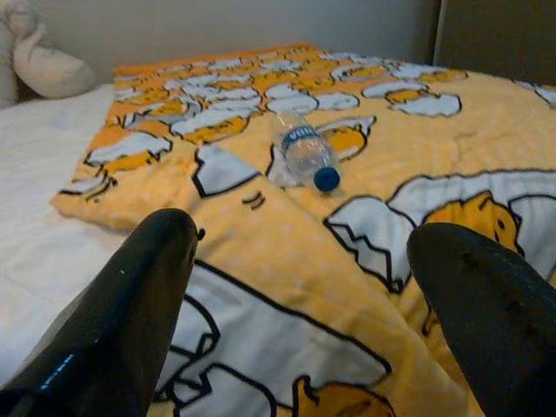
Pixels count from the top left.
From this vantage point, how far off is the bottle? Use cm. No need to be exact. Return JSON.
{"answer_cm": 44}
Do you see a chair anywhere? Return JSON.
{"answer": false}
